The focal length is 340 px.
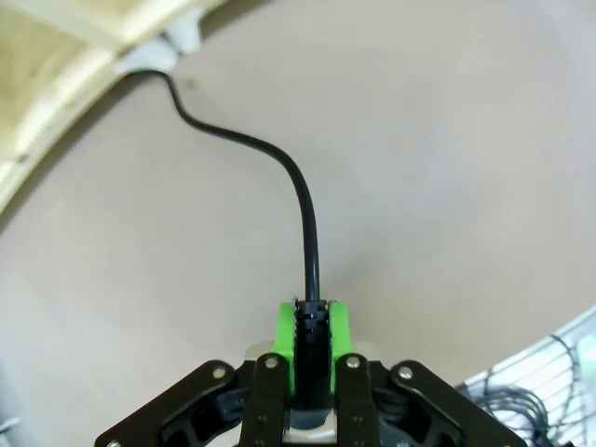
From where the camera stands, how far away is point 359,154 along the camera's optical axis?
26.5 centimetres

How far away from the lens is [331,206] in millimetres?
272

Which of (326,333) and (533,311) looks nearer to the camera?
(326,333)

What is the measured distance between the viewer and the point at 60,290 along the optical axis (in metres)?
0.36

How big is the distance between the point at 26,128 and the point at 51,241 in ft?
0.51

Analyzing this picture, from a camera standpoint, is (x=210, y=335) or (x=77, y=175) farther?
(x=77, y=175)

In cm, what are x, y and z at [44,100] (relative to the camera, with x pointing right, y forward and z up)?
(-27.0, 26.4, 14.1)

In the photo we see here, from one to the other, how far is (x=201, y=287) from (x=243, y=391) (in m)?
0.22

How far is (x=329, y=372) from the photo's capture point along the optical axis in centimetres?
12.7

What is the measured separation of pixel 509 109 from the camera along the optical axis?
23.2 centimetres

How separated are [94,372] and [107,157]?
10.56 inches

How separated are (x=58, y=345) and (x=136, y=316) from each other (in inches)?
7.21

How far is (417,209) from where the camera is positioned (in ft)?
0.84

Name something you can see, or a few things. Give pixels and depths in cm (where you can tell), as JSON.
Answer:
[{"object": "cable", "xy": [308, 210]}, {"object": "shelf", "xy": [36, 85], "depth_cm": 26.8}, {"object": "desk", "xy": [447, 169], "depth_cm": 24.9}]

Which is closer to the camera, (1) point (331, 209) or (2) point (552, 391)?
(1) point (331, 209)

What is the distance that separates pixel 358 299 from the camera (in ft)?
0.89

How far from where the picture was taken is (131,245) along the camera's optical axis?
32.2cm

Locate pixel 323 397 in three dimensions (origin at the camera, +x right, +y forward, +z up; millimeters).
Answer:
(10, 124, -66)
